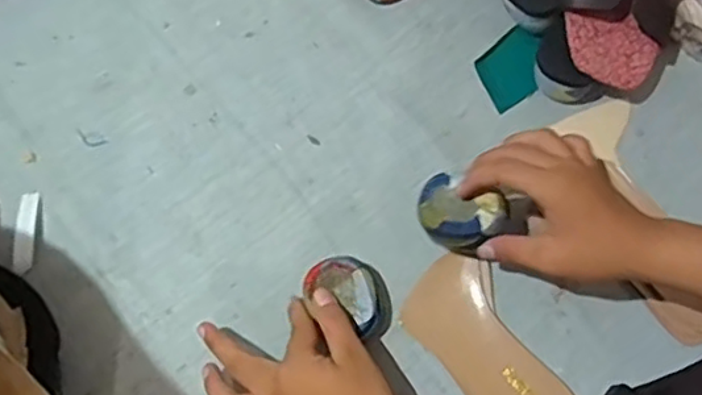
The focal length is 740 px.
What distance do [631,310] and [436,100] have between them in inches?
8.75

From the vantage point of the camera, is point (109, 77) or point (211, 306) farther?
point (109, 77)

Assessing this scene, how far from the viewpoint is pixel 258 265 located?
570 millimetres

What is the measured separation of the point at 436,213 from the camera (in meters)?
0.496

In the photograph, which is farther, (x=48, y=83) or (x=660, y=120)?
(x=48, y=83)

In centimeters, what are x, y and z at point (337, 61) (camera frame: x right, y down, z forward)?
(-0.9, -11.0, 60.6)

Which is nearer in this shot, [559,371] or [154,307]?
[559,371]

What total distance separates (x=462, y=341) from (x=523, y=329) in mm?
45

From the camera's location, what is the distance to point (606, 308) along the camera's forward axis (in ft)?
1.714

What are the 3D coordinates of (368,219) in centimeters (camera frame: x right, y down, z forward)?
(1.4, 1.7, 57.0)

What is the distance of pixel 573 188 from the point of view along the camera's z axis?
1.479ft

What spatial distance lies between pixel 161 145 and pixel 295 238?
0.431 feet

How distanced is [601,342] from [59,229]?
412mm

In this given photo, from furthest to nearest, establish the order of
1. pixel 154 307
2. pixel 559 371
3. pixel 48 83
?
pixel 48 83
pixel 154 307
pixel 559 371

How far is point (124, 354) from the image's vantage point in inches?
22.22

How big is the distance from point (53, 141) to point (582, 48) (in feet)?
1.359

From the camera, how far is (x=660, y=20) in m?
0.525

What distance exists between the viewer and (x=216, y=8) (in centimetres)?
63.3

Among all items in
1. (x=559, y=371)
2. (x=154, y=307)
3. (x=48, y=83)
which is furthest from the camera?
(x=48, y=83)

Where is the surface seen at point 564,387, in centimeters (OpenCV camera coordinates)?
(15.2, 13.6, 51.0)

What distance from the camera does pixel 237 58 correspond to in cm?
61.8

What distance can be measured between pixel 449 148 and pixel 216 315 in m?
0.215

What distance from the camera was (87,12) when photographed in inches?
25.40
